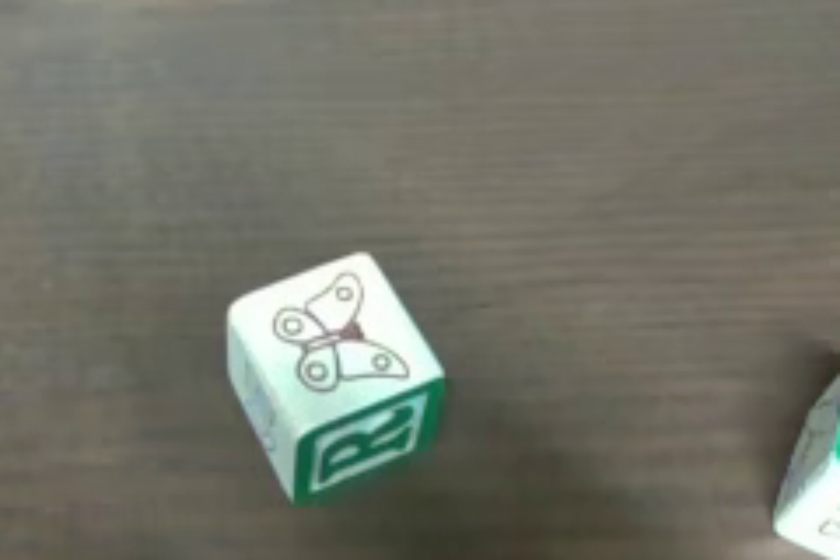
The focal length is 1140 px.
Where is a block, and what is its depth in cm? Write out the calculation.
Pixel: (334, 369)
Edges: (292, 278), (378, 470)
Apparent size = √((378 − 292)² + (470 − 278)²) = 210 px
True size ≈ 3.9 cm
Distance = focal length × true size ÷ apparent size = 1140 × 3.9 ÷ 210 = 21.2 cm
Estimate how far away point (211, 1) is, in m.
0.301
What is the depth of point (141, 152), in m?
0.269
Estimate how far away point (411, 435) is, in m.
0.212
